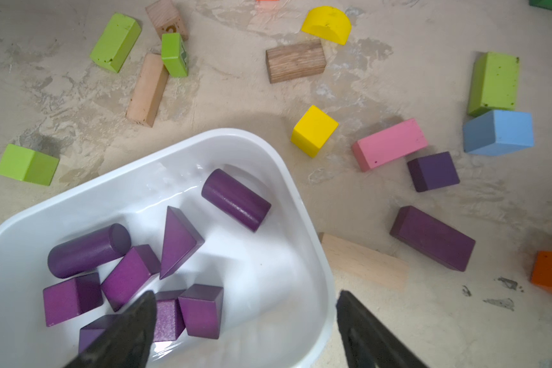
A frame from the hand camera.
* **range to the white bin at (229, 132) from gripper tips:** 11.6 centimeters
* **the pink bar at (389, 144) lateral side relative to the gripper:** Right
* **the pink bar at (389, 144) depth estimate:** 21.0 centimeters
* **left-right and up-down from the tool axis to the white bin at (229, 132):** 1.5 centimeters to the left, then 4.7 centimeters up
